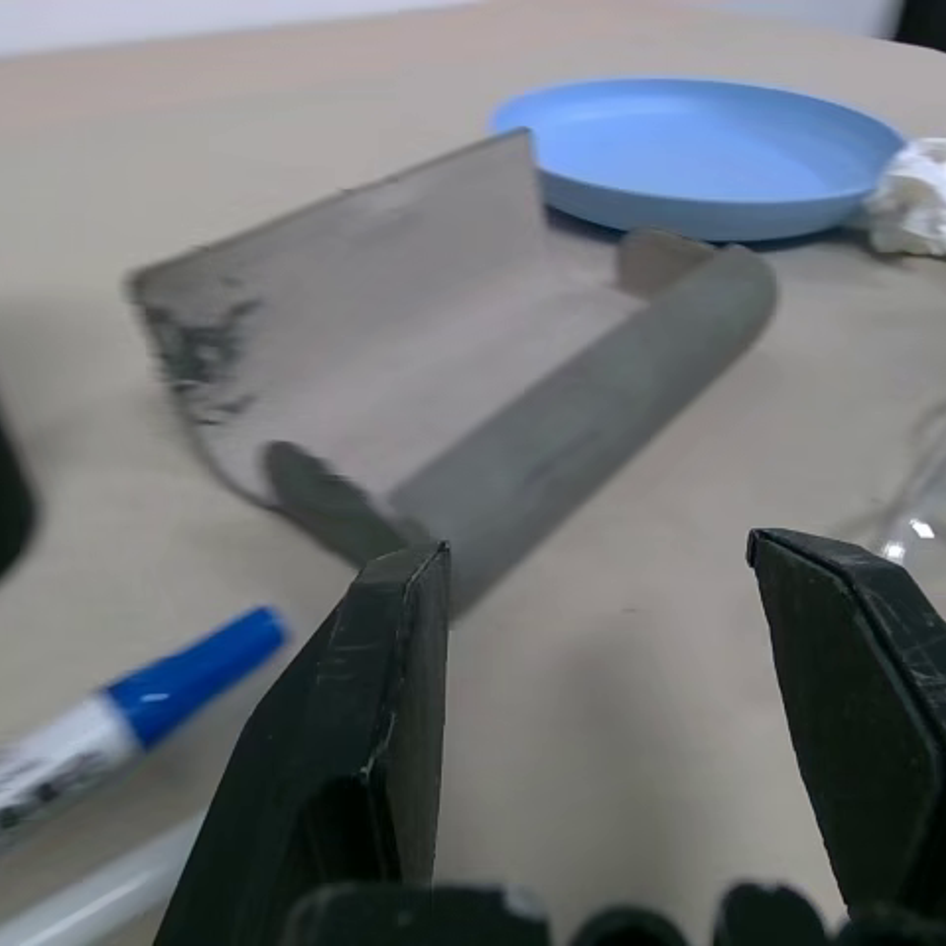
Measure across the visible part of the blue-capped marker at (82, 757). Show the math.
Real size ≈ 1.2 cm
Opposite edges: (56, 718), (97, 780)
Apparent size = sqrt((97 - 56)^2 + (780 - 718)^2) = 74 px
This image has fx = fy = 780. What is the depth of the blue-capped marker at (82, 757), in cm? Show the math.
Distance = focal length * real size / apparent size = 780 * 1.2 / 74 = 12.6 cm
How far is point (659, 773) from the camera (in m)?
0.127
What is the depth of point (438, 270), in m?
0.233
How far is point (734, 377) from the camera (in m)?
0.221
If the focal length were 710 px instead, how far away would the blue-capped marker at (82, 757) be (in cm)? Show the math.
Distance = focal length * real size / apparent size = 710 * 1.2 / 74 = 11.5 cm
